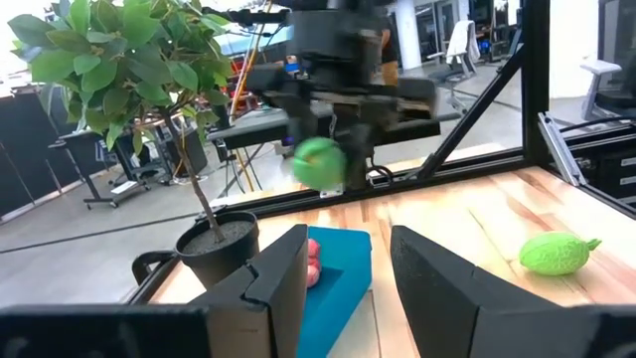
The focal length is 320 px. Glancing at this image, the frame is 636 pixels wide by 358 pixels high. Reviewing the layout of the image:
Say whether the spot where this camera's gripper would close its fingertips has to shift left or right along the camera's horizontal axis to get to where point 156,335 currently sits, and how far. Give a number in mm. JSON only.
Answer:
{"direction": "left", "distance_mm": 28}

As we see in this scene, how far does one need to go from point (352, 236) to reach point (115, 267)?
103.65 inches

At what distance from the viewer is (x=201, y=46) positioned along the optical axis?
437mm

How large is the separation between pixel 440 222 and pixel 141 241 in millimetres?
2852

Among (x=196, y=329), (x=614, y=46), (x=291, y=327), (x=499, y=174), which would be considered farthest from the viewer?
(x=614, y=46)

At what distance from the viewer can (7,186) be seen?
12.126 feet

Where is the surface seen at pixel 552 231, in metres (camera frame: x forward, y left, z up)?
(0.524, -0.381, -0.081)

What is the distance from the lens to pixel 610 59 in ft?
7.831

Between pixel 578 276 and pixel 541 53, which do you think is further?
pixel 541 53

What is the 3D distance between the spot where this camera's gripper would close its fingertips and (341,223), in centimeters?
61.2

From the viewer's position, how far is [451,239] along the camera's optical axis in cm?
57.0

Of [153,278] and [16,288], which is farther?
[16,288]

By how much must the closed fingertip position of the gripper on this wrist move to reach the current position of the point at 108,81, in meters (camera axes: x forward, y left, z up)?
(0.223, 0.231, 0.125)

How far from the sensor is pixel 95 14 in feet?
1.041

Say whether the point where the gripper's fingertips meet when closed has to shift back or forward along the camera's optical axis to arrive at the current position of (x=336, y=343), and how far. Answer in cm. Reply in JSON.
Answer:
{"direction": "forward", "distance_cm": 30.1}

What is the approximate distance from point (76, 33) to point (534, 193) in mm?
766

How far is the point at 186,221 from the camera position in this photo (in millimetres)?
2994

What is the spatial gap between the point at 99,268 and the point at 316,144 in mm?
2890

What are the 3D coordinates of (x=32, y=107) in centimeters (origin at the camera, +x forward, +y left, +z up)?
(386.1, 350.1, 90.2)

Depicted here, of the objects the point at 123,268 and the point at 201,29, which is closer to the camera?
the point at 201,29

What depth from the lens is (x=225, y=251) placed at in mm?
483

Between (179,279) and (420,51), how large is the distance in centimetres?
453.9

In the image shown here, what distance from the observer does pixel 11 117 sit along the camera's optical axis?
3721 millimetres

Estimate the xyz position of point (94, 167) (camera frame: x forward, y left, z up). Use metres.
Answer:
(3.979, 2.820, 0.183)

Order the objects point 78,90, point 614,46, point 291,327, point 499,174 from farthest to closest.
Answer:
1. point 614,46
2. point 499,174
3. point 78,90
4. point 291,327

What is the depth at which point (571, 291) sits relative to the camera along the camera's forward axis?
0.400 metres

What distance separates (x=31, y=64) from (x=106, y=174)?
4538 mm
